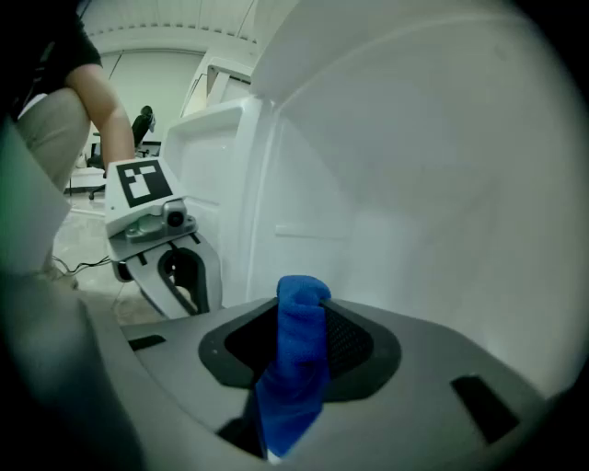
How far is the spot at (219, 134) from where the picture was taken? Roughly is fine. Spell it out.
eight inches

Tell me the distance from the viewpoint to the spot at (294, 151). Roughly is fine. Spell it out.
six inches

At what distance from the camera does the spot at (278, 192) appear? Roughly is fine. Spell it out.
seven inches

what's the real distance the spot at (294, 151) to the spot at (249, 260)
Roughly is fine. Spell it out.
six inches

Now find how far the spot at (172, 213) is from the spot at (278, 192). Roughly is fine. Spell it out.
five inches

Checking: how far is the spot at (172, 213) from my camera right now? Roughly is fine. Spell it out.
four inches

